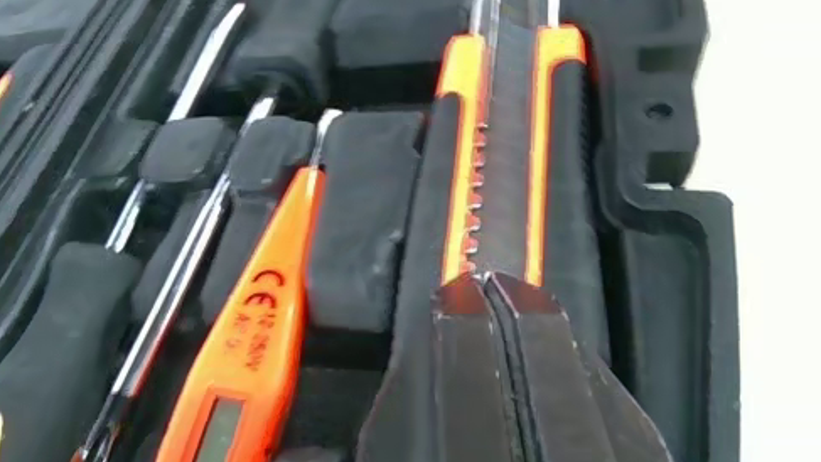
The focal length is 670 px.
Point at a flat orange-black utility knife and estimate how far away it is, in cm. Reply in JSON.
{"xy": [466, 83], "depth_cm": 12.3}
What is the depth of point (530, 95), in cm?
12.1
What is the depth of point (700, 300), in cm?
9.8
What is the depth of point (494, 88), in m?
0.122
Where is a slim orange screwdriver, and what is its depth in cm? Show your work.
Position in the image: (214, 429)
Edge pixels: (188, 377), (285, 416)
Size in the image = sqrt((285 - 188)^2 + (416 - 377)^2) = 105 px
True size: about 1.7 cm
Distance from the camera = focal length * true size / size in the image = 670 * 1.7 / 105 = 10.8 cm
